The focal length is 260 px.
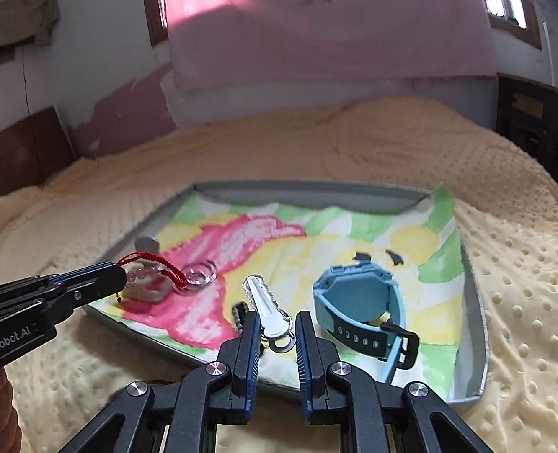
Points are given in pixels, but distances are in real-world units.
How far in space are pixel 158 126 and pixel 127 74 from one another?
0.355 m

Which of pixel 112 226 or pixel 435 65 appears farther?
pixel 435 65

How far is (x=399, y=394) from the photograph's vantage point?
0.203ft

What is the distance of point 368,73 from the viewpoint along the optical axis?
80.1cm

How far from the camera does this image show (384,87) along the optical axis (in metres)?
0.818

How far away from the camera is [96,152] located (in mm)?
1284

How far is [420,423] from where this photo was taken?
44 mm

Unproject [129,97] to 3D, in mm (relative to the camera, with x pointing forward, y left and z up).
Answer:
(1046, 758, 689)

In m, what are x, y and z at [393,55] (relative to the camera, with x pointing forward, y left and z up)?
(0.727, -0.420, 0.644)

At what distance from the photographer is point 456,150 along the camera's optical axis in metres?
0.395

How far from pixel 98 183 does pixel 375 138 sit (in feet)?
3.402

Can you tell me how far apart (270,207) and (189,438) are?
30.3cm

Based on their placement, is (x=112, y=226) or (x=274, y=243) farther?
(x=112, y=226)

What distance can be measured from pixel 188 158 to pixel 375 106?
0.628 m

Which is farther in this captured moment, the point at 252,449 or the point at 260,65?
the point at 260,65

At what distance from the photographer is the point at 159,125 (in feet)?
3.675

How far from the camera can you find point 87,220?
16.49 inches

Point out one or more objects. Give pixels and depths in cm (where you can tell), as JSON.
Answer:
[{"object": "black chain bracelet", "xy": [239, 312]}, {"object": "red cord bracelet", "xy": [159, 264]}, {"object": "clear ring", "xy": [201, 273]}, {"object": "blue watch", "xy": [356, 306], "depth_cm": 15.4}, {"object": "grey tray", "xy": [306, 191], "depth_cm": 33.0}, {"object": "silver basket", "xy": [476, 341], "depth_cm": 11.2}]
